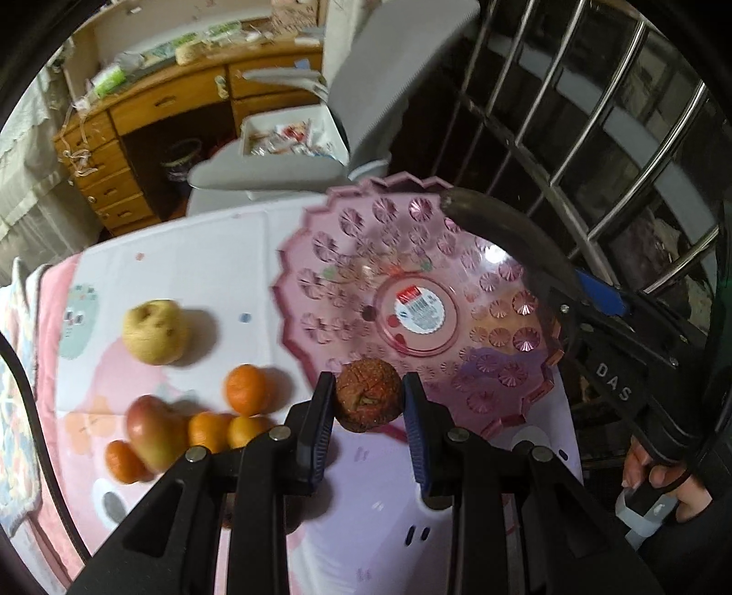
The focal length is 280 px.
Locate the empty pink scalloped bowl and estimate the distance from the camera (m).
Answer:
[348,275], 0.292 m

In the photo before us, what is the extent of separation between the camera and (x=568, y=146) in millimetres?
308

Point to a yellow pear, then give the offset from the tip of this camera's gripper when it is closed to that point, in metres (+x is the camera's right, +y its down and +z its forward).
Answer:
(154, 331), offset (-0.188, -0.016, 0.070)

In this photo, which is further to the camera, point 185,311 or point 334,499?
point 185,311

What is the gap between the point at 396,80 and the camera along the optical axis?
33.7 cm

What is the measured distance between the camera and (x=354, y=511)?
0.209 meters

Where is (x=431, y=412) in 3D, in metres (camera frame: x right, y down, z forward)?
(0.023, 0.034, 0.089)

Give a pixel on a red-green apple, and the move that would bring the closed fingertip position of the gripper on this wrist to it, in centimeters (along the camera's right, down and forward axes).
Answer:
[156,433], offset (-16.8, 6.4, 3.4)

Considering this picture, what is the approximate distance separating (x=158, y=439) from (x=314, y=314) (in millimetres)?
175

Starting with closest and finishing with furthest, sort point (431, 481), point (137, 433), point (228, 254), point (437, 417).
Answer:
1. point (431, 481)
2. point (437, 417)
3. point (137, 433)
4. point (228, 254)

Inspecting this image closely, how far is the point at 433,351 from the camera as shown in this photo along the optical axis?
0.282 metres

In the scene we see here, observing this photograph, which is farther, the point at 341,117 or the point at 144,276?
the point at 341,117

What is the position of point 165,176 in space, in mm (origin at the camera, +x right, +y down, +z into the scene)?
(-1022, -690, 1058)

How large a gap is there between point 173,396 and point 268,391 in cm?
11.6

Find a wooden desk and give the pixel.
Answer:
(151,110)

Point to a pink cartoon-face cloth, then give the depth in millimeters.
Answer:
(192,256), 301 millimeters

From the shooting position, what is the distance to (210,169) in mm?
332

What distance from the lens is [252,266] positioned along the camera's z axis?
0.304 m

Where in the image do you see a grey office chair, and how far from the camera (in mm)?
(284,170), 360 mm

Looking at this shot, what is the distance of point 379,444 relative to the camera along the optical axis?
0.786ft

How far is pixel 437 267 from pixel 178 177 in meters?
1.388

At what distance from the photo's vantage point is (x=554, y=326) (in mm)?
238

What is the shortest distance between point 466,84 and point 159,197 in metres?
1.381
